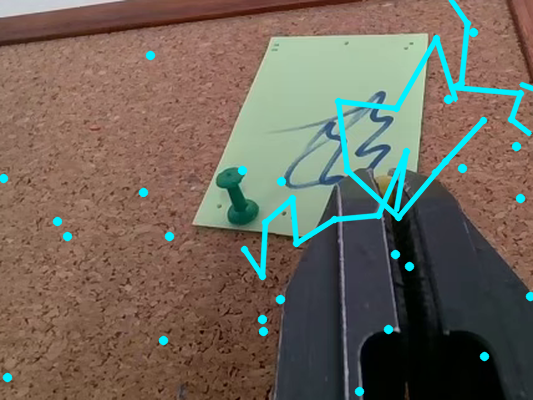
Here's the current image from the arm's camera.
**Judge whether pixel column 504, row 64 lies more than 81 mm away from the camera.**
Yes

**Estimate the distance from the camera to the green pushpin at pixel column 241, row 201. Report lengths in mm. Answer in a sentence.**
From where the picture was taken, the green pushpin at pixel column 241, row 201 is about 122 mm away.

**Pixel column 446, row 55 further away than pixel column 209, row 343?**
Yes

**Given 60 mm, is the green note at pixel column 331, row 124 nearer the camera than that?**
No

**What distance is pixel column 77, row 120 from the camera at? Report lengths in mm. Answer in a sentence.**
From the viewpoint of this photo, pixel column 77, row 120 is 166 mm away.

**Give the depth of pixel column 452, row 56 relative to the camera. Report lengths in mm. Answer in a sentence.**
Along the camera's viewing axis, pixel column 452, row 56 is 145 mm out.

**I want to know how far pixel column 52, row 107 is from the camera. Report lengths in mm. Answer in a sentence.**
The estimated depth of pixel column 52, row 107 from the camera is 173 mm.

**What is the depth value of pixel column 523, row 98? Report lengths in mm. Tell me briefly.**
The depth of pixel column 523, row 98 is 128 mm.

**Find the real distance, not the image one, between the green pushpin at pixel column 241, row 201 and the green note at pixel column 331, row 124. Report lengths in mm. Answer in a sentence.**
Going straight from the green pushpin at pixel column 241, row 201 to the green note at pixel column 331, row 124 covers 38 mm.

